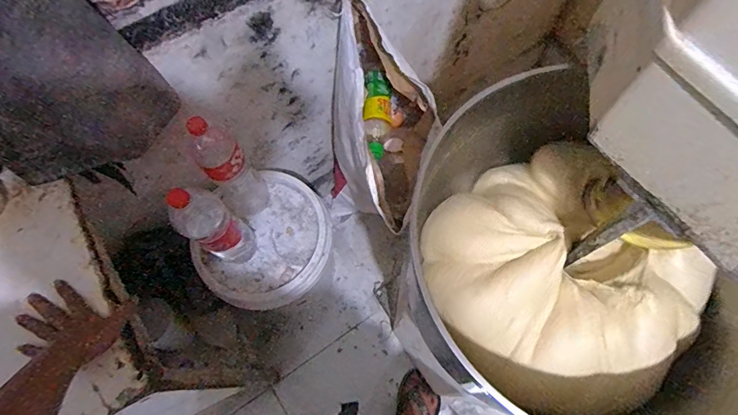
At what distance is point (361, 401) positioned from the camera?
118.7 cm

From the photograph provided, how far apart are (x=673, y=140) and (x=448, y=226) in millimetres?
373

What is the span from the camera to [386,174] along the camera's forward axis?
0.769m

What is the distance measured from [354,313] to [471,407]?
408 millimetres

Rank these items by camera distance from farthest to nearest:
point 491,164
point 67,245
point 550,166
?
point 491,164
point 550,166
point 67,245

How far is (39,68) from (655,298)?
2.877 feet

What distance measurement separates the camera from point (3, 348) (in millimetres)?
571

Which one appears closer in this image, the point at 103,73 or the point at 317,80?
the point at 103,73

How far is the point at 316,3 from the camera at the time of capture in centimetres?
74.5

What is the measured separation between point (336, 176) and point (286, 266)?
405mm

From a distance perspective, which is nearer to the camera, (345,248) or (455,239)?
(455,239)

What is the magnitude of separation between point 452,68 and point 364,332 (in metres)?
0.818

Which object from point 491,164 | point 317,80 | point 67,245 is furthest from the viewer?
point 317,80

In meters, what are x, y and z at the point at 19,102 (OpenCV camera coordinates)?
(-0.464, -0.139, 0.561)

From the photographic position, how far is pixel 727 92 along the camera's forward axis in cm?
28.4

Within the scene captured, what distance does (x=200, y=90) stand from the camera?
0.761 m

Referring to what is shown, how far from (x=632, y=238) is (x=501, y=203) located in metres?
0.181

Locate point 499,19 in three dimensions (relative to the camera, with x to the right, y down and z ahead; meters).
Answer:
(0.351, -0.506, 1.137)

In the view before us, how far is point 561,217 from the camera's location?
2.094 ft

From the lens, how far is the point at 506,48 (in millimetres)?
1265

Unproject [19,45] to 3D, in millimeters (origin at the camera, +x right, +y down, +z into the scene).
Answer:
(-427, -197, 517)

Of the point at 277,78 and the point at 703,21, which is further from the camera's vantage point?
the point at 277,78

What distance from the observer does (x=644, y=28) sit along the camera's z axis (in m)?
0.335
